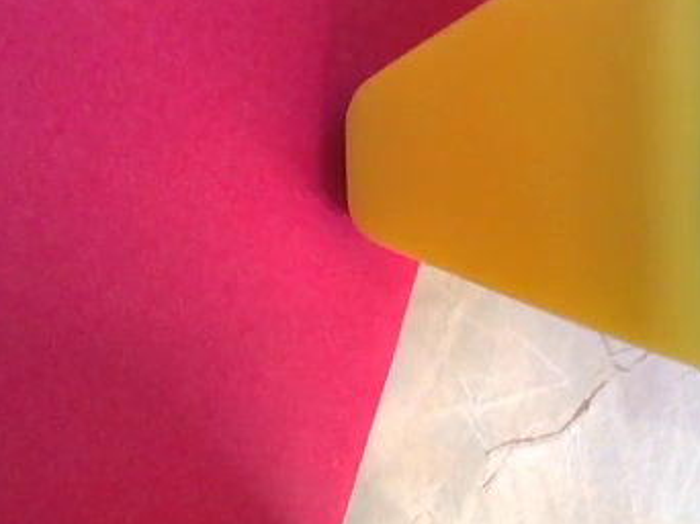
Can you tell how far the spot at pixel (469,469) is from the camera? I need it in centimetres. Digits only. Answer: 11.0
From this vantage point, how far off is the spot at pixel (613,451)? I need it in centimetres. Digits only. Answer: 13.6
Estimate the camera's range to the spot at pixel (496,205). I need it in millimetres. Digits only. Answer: 69
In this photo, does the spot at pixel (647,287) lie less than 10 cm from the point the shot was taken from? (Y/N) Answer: Y
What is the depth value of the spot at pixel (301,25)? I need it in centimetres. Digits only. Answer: 8.0
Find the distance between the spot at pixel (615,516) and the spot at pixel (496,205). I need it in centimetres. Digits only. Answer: 9.3
